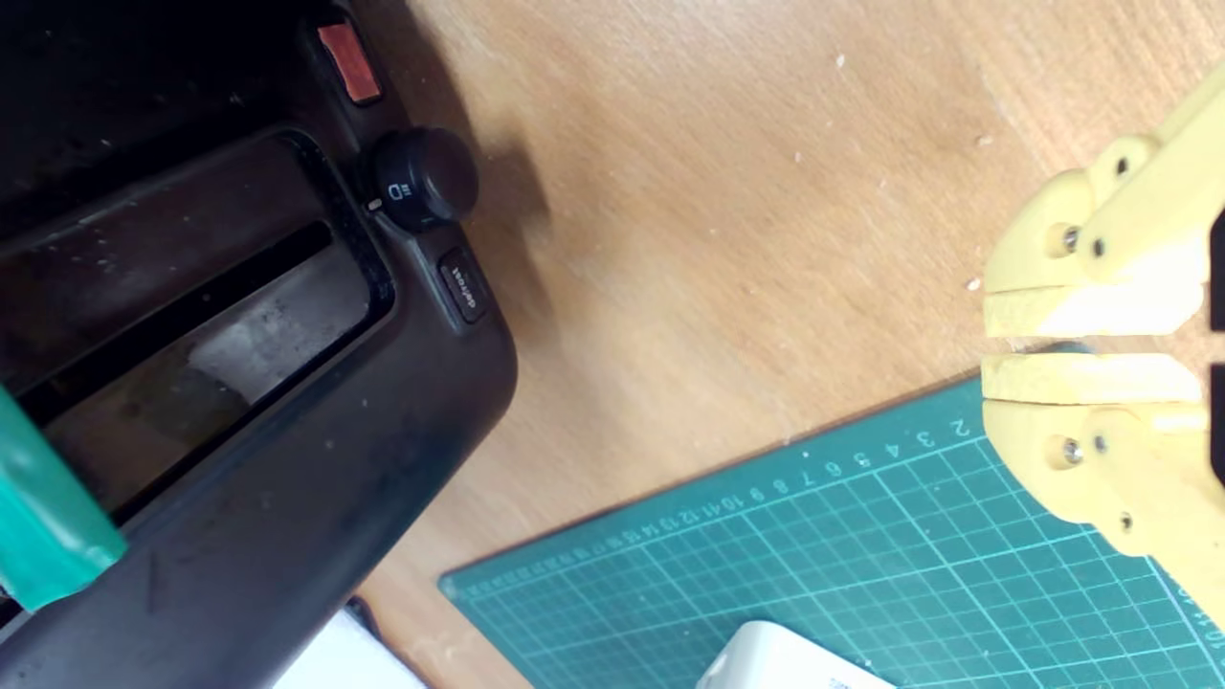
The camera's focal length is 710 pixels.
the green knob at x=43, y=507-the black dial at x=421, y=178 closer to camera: the green knob
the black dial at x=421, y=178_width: 39 millimetres
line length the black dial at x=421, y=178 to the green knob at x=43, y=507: 161 millimetres
